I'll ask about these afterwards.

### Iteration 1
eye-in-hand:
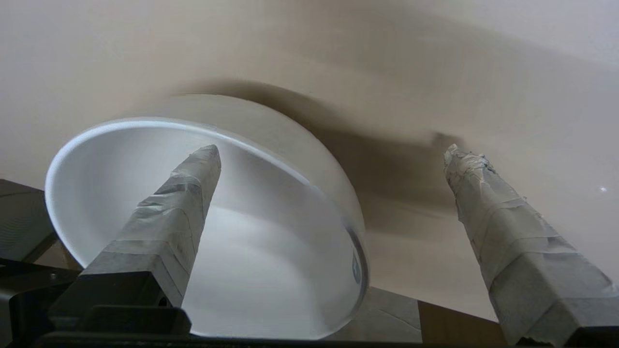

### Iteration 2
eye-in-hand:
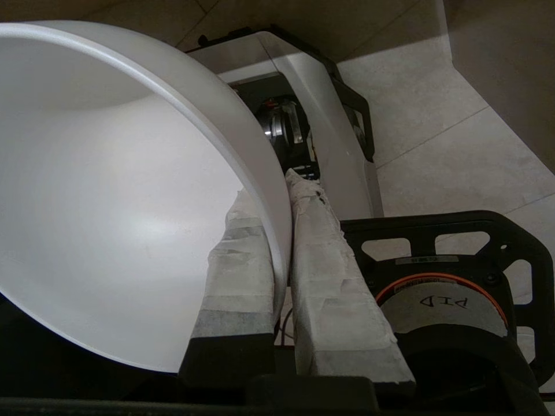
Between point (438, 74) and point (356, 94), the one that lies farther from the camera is point (438, 74).
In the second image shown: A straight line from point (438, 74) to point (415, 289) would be 34.6 in long.
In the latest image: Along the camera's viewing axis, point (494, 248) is 10.9 in out.
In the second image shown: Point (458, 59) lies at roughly 34.4 in from the camera.
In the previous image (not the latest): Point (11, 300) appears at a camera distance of 15.6 in.
